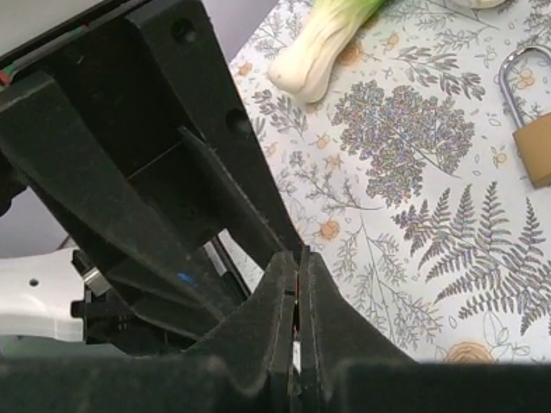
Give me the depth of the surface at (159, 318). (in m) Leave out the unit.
0.199
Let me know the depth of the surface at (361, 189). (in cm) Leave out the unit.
48.8
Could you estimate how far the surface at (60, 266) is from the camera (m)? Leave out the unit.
0.447
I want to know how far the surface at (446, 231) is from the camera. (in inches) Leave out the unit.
16.5
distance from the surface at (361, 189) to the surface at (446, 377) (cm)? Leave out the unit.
45.9
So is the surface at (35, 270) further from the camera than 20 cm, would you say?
yes
